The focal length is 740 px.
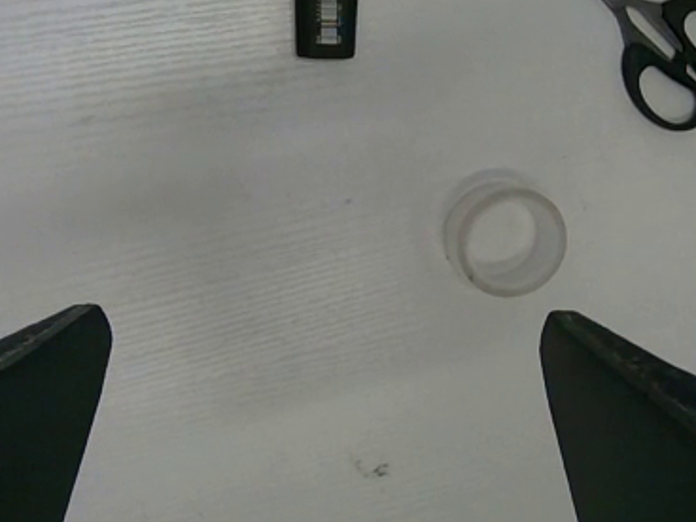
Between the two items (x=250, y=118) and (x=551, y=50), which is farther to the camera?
(x=551, y=50)

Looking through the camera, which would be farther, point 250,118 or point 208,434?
point 208,434

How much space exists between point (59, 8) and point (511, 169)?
0.199 metres

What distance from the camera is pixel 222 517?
0.341m

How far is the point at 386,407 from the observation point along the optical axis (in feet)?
1.135

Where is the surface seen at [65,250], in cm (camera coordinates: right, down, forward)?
(-11.5, -0.4, 30.0)

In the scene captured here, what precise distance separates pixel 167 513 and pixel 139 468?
0.026 metres

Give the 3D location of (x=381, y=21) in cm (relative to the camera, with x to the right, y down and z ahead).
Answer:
(1.4, -10.0, 30.5)

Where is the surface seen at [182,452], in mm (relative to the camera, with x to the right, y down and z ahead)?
(-73, 85, 330)

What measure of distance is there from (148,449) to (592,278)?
0.219m

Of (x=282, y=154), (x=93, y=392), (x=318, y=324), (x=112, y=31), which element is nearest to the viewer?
(x=93, y=392)

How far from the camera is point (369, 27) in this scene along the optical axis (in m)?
0.304

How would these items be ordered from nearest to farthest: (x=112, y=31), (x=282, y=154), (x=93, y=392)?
(x=93, y=392) < (x=112, y=31) < (x=282, y=154)

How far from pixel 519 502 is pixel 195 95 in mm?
251

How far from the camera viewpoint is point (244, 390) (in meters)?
0.329

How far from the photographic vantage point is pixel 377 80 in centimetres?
31.0

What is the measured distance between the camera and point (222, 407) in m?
0.329

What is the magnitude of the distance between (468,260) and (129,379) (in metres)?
0.155

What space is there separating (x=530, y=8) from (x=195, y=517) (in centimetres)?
27.1

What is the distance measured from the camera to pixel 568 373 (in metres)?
0.134

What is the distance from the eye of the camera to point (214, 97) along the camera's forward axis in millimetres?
298

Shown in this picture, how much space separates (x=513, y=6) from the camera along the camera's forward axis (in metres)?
0.315

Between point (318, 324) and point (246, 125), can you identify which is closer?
point (246, 125)
